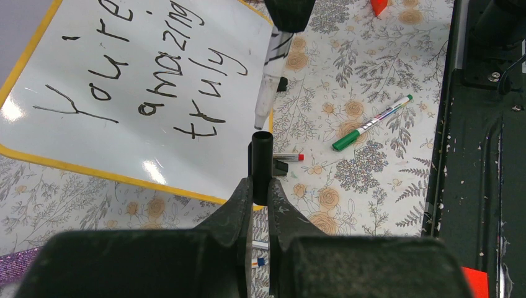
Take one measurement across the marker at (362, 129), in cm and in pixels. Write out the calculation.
Real size ≈ 14.3 cm
Endpoints: (334, 149), (412, 96)
Apparent size = √((412 - 334)² + (149 - 96)²) = 94 px
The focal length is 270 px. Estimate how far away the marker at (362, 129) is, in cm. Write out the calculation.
Depth = focal length × real size / apparent size = 270 × 14.3 / 94 = 41.1 cm
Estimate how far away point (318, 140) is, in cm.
39.5
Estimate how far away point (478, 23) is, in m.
0.403
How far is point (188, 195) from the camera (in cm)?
28.2
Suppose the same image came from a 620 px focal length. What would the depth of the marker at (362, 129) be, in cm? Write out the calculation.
Depth = focal length × real size / apparent size = 620 × 14.3 / 94 = 94.3 cm
